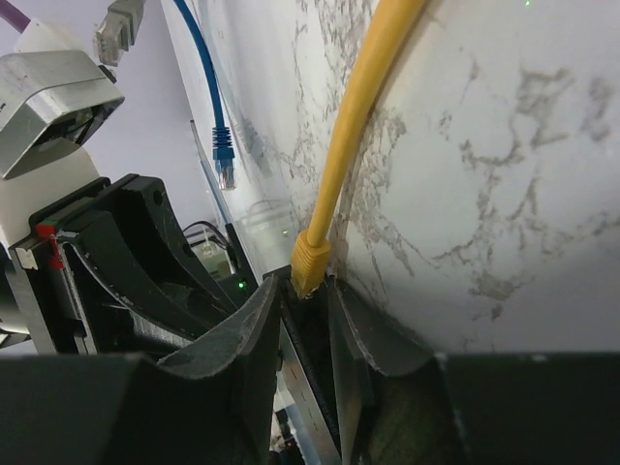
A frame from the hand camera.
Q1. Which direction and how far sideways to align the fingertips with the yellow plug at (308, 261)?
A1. I'd say 2 millimetres to the right.

